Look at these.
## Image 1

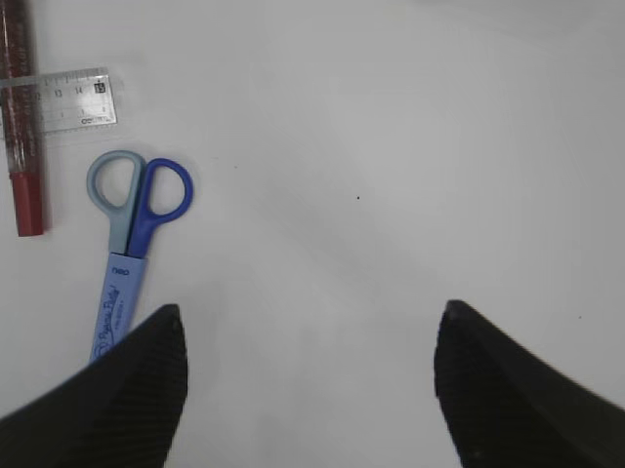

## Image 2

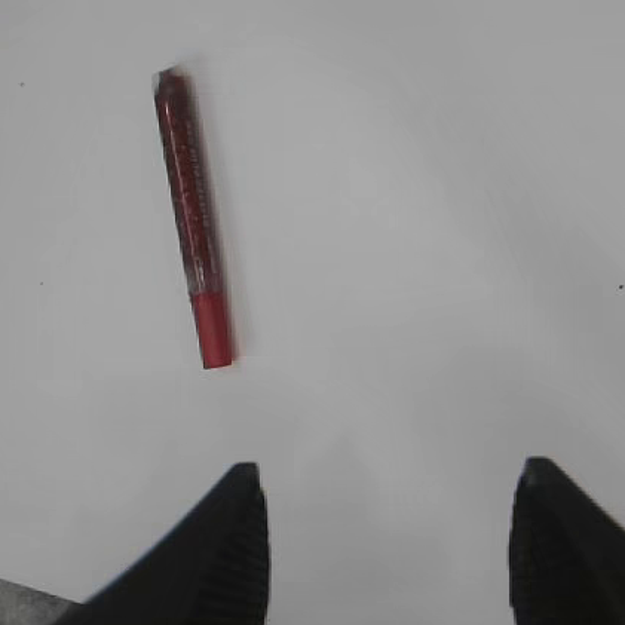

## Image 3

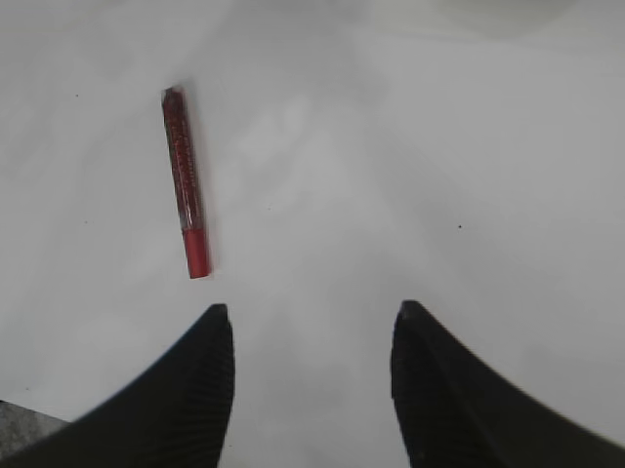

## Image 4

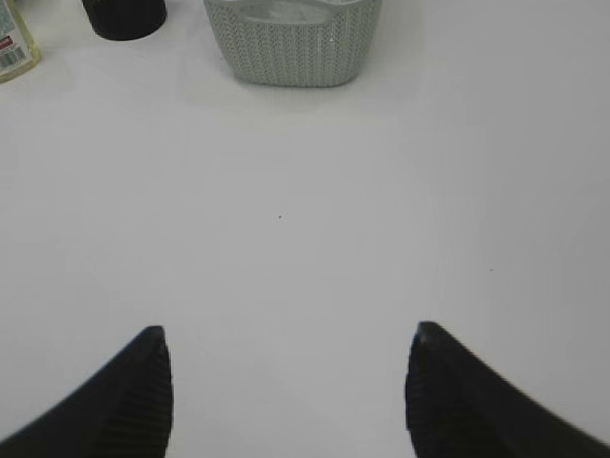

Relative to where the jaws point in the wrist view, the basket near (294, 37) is 3.5cm up.
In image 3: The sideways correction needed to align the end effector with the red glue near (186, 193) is 7.9cm to the left.
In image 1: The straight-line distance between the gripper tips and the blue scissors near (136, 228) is 16.6cm.
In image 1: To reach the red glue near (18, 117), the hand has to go left.
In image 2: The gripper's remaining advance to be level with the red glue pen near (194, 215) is 20.5cm.
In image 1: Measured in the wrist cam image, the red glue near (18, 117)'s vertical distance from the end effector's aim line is 1.8cm up.
